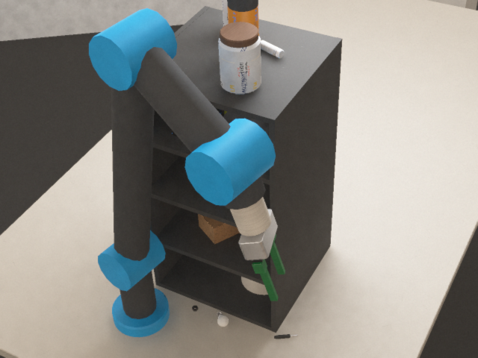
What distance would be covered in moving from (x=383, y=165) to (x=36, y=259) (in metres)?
0.99

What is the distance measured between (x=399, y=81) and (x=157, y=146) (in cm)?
120.4

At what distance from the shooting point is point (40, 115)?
3902mm

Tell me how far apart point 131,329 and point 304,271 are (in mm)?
428

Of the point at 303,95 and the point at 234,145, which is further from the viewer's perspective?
the point at 303,95

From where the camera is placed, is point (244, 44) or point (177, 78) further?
point (244, 44)

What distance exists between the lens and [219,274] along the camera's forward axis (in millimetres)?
1997

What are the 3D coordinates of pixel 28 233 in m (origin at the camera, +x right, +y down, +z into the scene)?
(-0.559, 0.146, 2.147)

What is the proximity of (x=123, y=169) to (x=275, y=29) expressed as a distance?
45.9 cm

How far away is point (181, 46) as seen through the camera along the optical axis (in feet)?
5.50

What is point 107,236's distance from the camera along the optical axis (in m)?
2.13

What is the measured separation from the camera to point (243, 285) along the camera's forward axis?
1.96 meters

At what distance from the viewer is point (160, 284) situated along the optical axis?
1.98 meters

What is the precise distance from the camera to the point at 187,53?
165.5 centimetres

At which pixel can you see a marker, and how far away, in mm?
[271, 49], 1628 mm

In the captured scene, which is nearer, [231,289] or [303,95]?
[303,95]

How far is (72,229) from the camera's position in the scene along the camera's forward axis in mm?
2154

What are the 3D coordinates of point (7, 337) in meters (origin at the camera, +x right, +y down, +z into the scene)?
(-0.538, 0.369, 1.884)
